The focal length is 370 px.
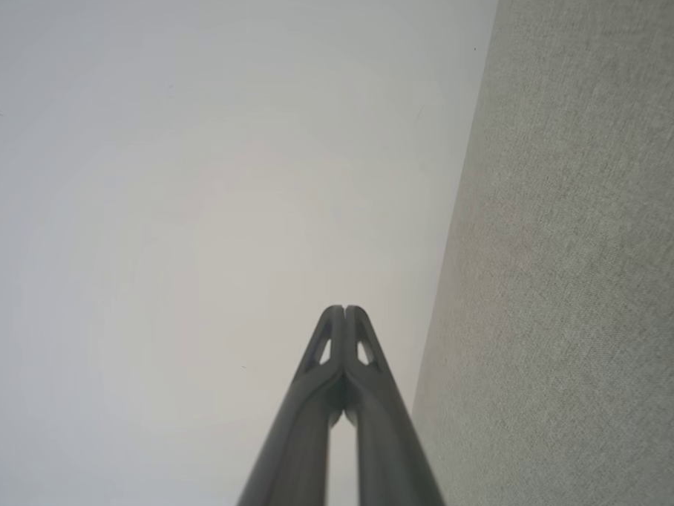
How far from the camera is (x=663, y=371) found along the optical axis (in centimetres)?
14.0

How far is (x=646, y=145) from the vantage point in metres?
0.15

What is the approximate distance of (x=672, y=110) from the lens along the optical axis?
134 millimetres

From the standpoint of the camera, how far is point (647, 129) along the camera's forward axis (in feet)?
0.48
